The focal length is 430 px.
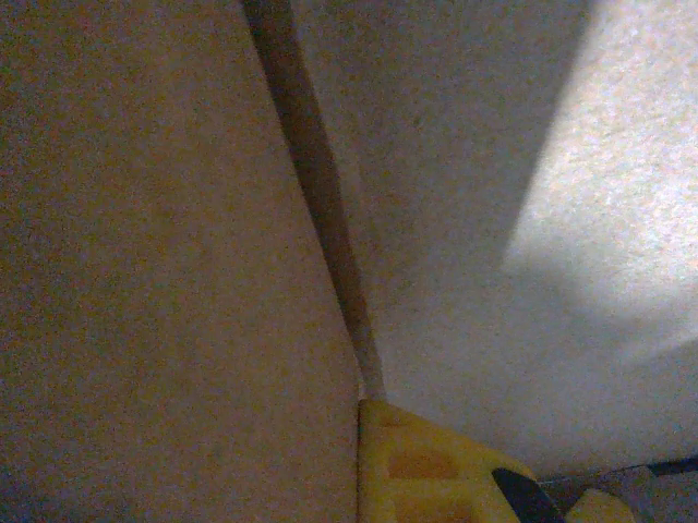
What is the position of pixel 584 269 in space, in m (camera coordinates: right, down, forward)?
(0.046, 0.001, 0.084)

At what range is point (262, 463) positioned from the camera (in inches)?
1.37

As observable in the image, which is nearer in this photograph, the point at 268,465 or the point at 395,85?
the point at 268,465

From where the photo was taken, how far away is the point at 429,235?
73 millimetres

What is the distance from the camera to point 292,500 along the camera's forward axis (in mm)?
40

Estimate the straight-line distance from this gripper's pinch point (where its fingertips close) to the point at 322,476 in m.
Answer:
0.045

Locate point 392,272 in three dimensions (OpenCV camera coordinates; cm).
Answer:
(0.8, 0.1, 8.1)

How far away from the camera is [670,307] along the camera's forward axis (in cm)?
9.4

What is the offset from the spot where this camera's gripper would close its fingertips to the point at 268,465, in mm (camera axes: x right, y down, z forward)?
(-8, -18, -57)

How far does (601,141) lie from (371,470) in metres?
0.060

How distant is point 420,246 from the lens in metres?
0.075

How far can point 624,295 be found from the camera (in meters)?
0.090

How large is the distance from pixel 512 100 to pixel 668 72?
0.021m

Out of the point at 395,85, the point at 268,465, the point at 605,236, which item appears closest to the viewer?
the point at 268,465

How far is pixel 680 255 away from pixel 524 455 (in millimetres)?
107

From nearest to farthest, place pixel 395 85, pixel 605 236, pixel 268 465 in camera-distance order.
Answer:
pixel 268 465
pixel 395 85
pixel 605 236

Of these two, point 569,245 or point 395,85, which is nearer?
point 395,85

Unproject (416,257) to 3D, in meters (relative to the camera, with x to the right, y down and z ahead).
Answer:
(0.012, -0.001, 0.077)

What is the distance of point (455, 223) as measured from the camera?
7.1cm

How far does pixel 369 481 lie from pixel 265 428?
3.2cm

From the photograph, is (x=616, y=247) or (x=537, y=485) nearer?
(x=537, y=485)

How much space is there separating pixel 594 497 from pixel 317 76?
0.662 feet

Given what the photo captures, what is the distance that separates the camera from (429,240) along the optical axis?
2.91 inches

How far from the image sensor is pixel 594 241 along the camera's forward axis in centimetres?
7.8
